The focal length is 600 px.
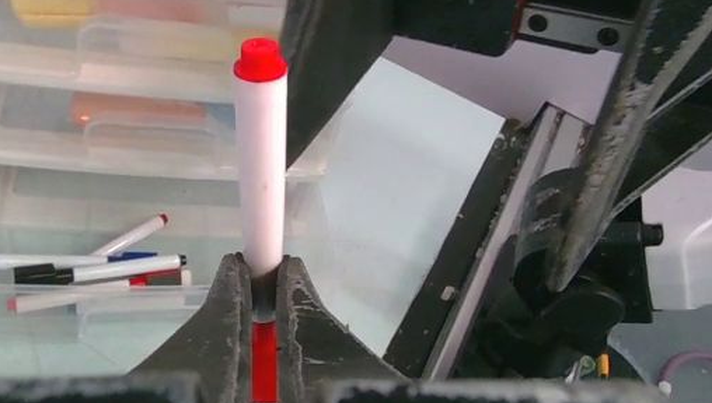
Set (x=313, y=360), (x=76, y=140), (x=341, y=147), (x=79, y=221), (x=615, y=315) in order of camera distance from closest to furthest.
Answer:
(x=313, y=360), (x=615, y=315), (x=76, y=140), (x=79, y=221), (x=341, y=147)

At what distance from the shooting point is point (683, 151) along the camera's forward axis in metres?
0.16

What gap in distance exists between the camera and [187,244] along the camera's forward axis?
42.0 cm

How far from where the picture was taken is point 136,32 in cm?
31.2

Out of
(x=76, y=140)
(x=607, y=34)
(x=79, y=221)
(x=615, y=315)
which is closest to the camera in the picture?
(x=607, y=34)

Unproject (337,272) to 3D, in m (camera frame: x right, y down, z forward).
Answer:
(-0.015, 0.052, 0.443)

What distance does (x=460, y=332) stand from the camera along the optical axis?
43.6 cm

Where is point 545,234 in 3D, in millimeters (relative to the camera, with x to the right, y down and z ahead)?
(102, 18, 343)

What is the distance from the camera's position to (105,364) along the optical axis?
13.71 inches

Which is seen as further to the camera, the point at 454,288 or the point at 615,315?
the point at 454,288

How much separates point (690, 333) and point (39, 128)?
50.3 cm

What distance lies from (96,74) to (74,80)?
1.1 cm

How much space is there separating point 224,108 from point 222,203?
10.1cm

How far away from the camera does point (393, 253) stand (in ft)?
1.55

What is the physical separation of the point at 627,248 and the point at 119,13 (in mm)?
286

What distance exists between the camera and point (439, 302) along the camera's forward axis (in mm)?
454

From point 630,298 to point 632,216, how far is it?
4.3 cm

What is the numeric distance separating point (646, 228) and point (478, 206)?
0.22m

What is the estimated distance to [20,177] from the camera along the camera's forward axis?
0.41 m

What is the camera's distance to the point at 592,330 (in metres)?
0.34

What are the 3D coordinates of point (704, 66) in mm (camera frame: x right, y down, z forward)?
(78, -31, 147)
